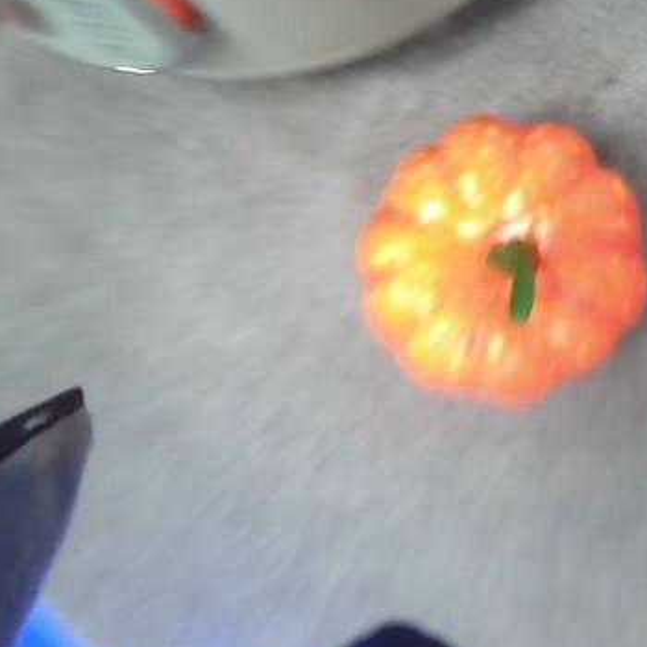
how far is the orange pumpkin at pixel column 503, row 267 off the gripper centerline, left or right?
Best guess: 0.032 m right.
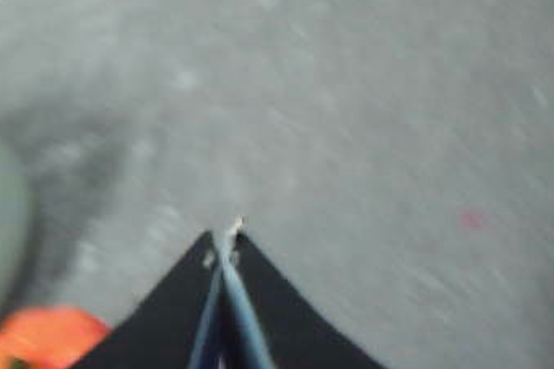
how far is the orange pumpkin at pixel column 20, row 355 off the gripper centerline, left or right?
Best guess: 0.078 m left.
